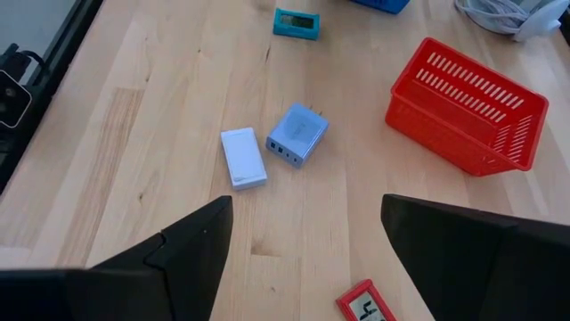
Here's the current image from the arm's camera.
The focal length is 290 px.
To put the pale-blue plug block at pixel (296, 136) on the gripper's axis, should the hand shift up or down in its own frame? You'd move down.
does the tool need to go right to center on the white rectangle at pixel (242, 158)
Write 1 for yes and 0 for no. 0
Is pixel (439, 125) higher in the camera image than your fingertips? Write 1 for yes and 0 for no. 1.
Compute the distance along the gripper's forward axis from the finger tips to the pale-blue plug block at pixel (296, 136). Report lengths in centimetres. The pale-blue plug block at pixel (296, 136): 19.2 centimetres.
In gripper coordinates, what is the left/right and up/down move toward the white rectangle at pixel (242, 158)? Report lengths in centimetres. Shift 5.3 centimetres to the left and 4.7 centimetres down.
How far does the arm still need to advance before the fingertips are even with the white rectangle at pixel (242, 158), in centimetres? 18.0 centimetres or so.
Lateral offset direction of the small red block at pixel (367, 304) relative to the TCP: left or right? Pretty sure it's right.
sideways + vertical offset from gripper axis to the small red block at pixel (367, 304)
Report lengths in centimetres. The sideways and vertical offset from the gripper's axis to the small red block at pixel (367, 304) is 6.3 centimetres to the right and 15.3 centimetres down.
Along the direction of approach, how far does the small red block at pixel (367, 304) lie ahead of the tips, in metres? 0.096 metres in the pointing direction.
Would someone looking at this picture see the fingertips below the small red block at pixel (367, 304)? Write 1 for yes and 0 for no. 0.
